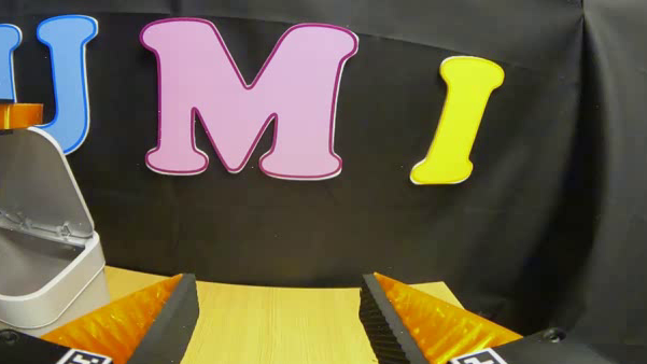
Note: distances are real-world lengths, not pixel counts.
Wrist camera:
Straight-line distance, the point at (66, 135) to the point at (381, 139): 24.9 inches.
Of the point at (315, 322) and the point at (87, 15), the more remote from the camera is the point at (315, 322).
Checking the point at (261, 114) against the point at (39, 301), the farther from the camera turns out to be the point at (261, 114).
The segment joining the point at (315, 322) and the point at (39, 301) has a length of 22.1 inches.
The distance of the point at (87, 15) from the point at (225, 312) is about 29.0 inches.
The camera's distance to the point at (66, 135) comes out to 20.8 inches.
